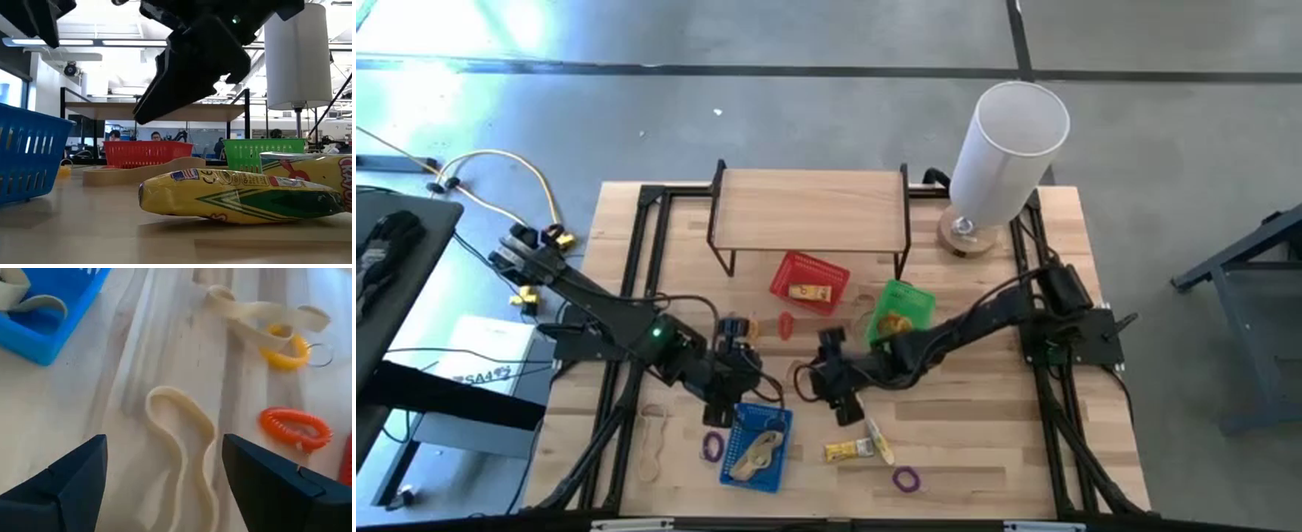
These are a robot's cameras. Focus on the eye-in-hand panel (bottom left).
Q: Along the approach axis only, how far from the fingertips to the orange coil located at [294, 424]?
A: 104 millimetres
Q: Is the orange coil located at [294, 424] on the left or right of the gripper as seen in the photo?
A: right
